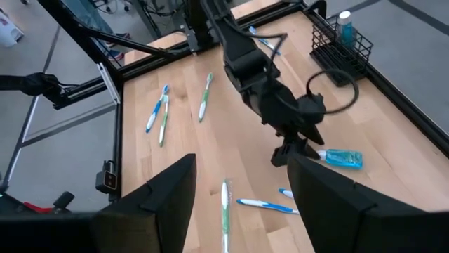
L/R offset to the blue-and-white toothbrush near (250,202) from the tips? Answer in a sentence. My estimate is 4.7 centimetres to the right.
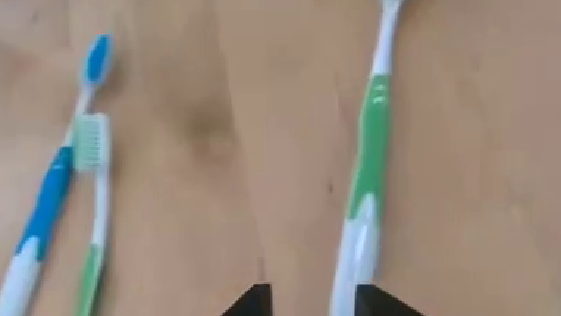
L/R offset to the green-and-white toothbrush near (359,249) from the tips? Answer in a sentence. My estimate is 2.0 centimetres to the right.
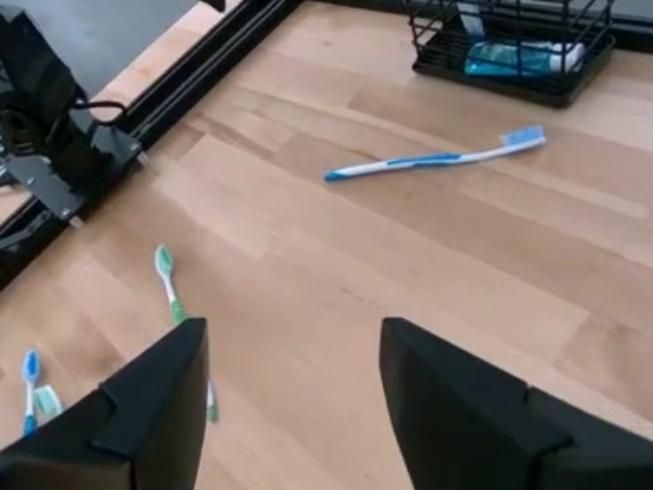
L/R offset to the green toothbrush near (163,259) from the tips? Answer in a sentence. My estimate is 9.2 centimetres to the left.
